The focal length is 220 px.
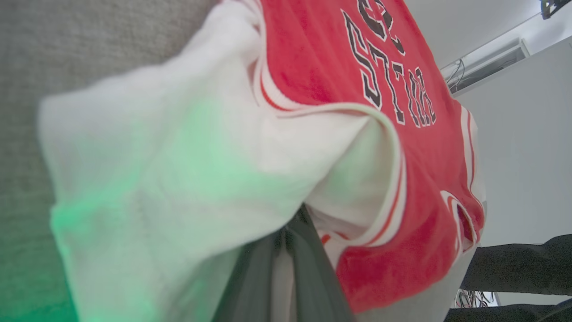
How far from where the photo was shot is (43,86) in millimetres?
50

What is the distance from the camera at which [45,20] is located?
0.05m

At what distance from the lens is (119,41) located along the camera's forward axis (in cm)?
6.3

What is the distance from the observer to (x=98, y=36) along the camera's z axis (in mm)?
60

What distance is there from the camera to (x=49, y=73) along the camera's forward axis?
5.2 centimetres

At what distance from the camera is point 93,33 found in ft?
0.19
